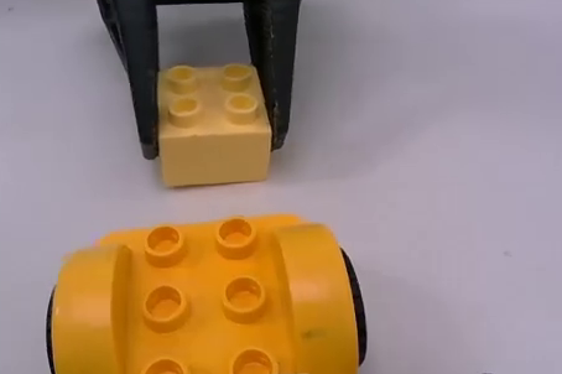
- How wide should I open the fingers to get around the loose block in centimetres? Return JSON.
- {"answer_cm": 3.1}
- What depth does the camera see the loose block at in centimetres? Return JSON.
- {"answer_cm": 14.3}
